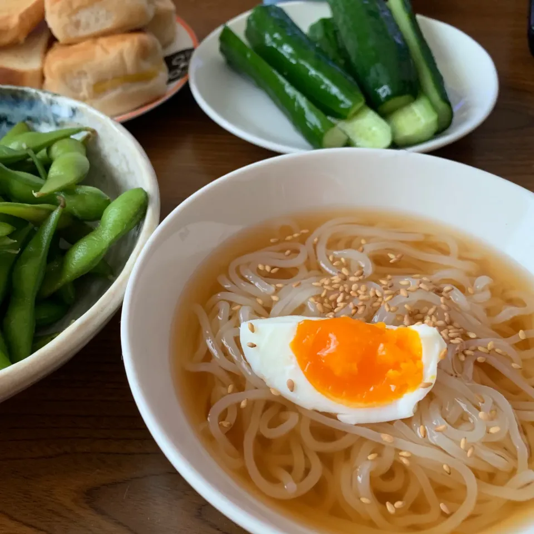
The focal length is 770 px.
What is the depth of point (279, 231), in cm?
28.7
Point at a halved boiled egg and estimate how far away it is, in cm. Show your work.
Pixel: (345, 364)
Endpoints: (243, 350), (435, 377)
Span in pixels = √((435 − 243)² + (377 − 350)²) = 194 px
Real span ≈ 6.0 cm
Depth = focal length × real span / span in pixels = 770 × 6.0 / 194 = 23.8 cm
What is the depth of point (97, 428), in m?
0.251
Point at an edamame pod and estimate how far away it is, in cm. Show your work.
Pixel: (28, 289)
Endpoints: (11, 361), (62, 199)
Span in pixels = √((62 − 11)² + (361 − 199)²) = 170 px
Real span ≈ 5.8 cm
Depth = focal length × real span / span in pixels = 770 × 5.8 / 170 = 26.3 cm
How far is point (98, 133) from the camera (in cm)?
30.5
